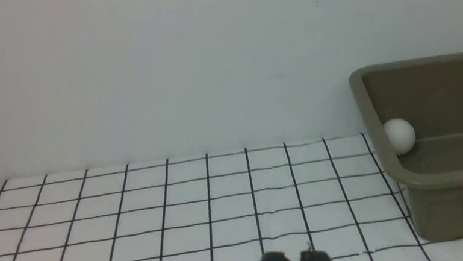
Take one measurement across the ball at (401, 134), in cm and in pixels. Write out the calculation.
Physical size: about 3.9 cm
Opposite edges: (393, 118), (409, 150)
Size in pixels = sqrt((409 - 393)^2 + (150 - 118)^2) = 36 px
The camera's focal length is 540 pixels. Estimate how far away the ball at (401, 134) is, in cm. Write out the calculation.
Distance = focal length * physical size / size in pixels = 540 * 3.9 / 36 = 58.5 cm
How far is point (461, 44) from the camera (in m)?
0.624
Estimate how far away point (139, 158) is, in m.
0.666
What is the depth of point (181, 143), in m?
0.659
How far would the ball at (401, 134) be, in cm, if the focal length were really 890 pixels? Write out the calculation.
Distance = focal length * physical size / size in pixels = 890 * 3.9 / 36 = 96.4 cm
